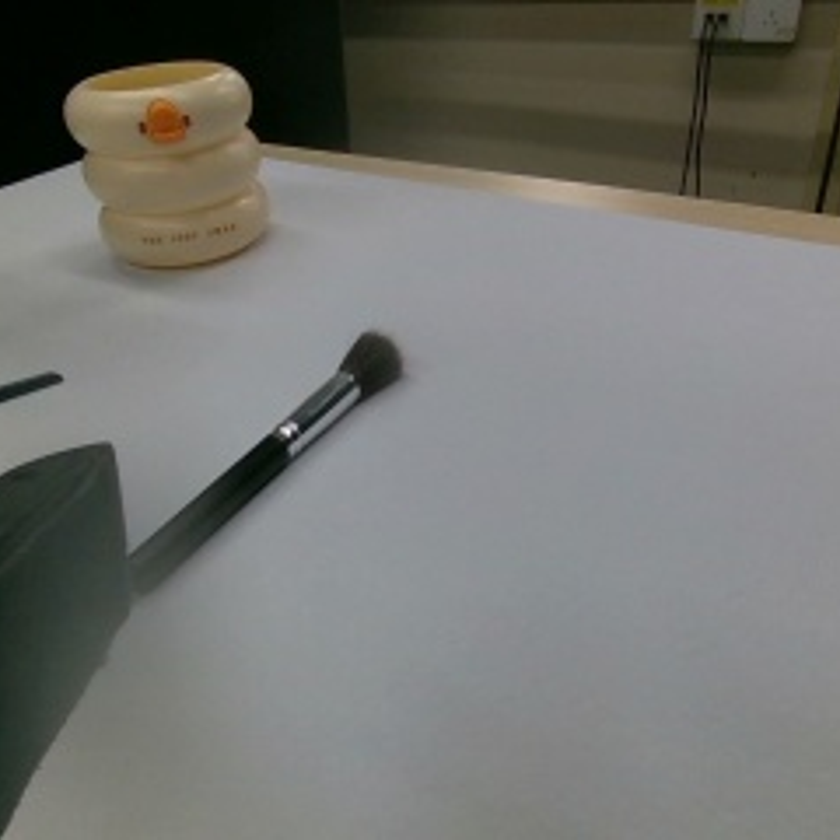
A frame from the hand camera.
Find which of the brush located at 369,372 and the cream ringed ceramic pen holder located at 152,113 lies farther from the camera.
The cream ringed ceramic pen holder.

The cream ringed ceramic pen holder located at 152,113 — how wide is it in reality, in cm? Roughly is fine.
10 centimeters.

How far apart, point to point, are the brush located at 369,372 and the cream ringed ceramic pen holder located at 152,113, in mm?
197 millimeters.

